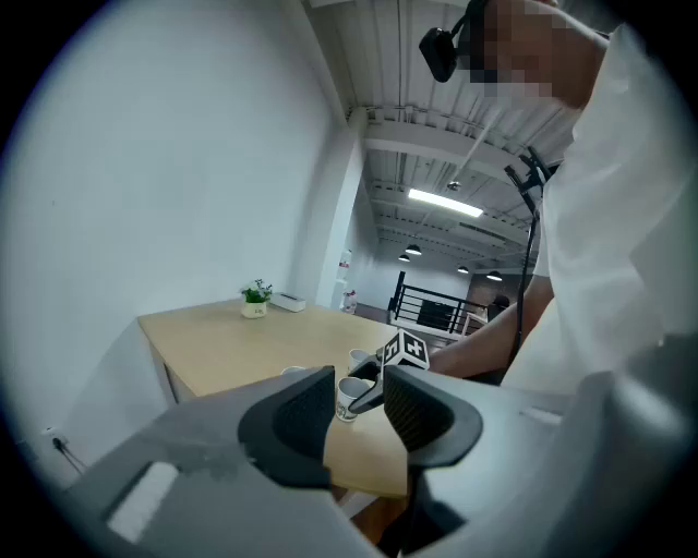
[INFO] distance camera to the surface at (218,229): 26.8 in
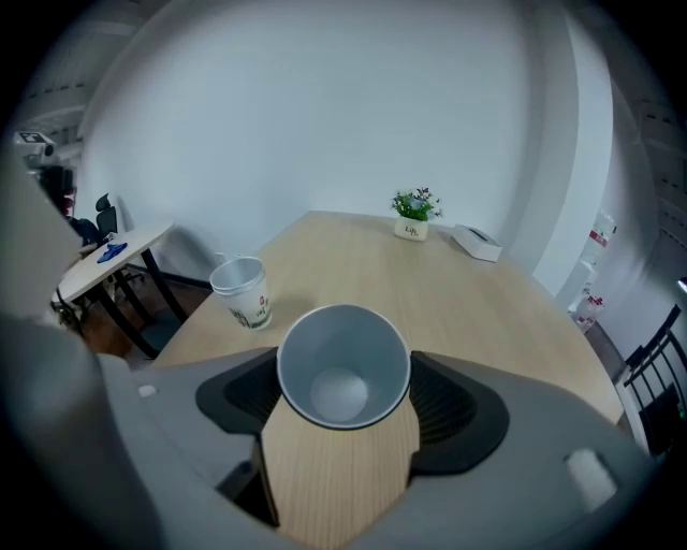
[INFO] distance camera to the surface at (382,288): 13.0 in
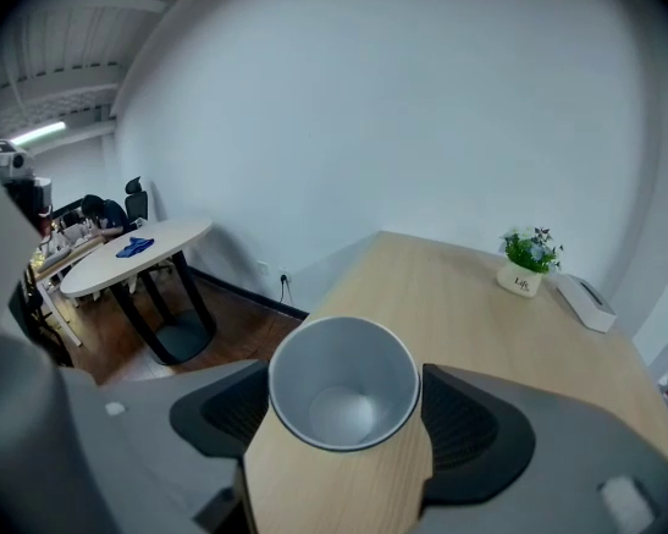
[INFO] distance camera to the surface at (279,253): 43.5 in
